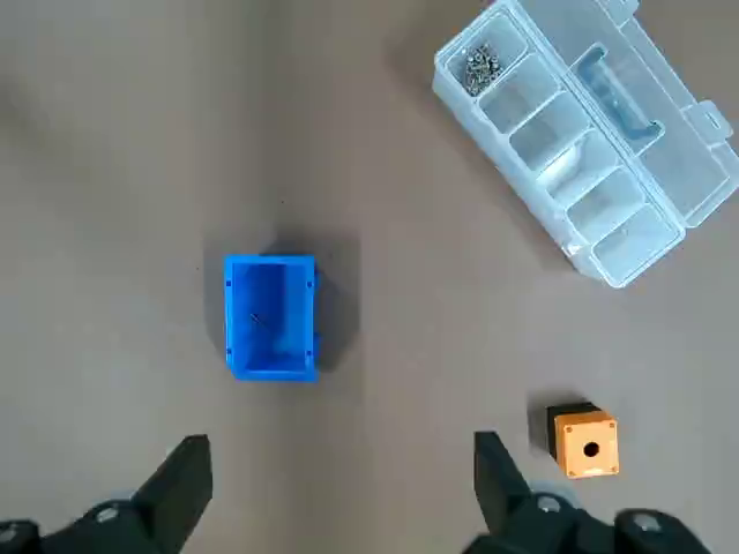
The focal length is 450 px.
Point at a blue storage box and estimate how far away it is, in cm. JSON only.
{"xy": [268, 289], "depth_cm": 63.9}
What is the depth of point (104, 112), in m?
0.614
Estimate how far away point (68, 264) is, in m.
0.639
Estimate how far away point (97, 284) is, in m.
0.642
